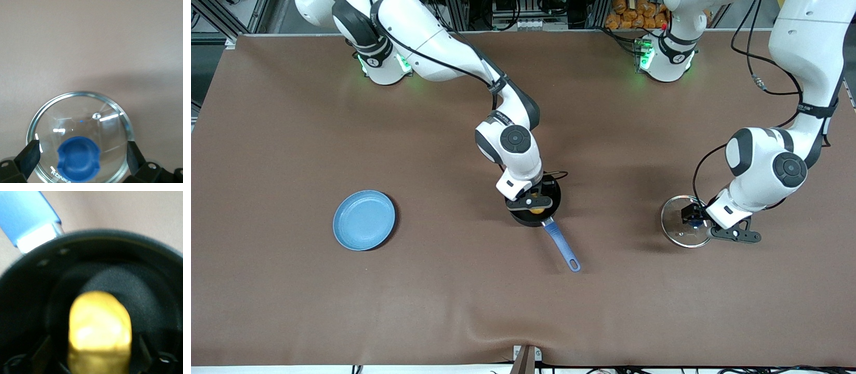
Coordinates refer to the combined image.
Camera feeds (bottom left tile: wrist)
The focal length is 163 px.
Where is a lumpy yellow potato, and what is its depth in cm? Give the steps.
Position in the image: (99, 332)
Endpoints: (68, 334), (131, 337)
Apparent span = sqrt((131 - 68)^2 + (337 - 334)^2) = 63 px
Actual span ≈ 5.4 cm
Depth = focal length * actual span / apparent span = 163 * 5.4 / 63 = 14.0 cm
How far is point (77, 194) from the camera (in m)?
0.183
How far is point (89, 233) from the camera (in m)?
0.095
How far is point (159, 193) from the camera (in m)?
0.172
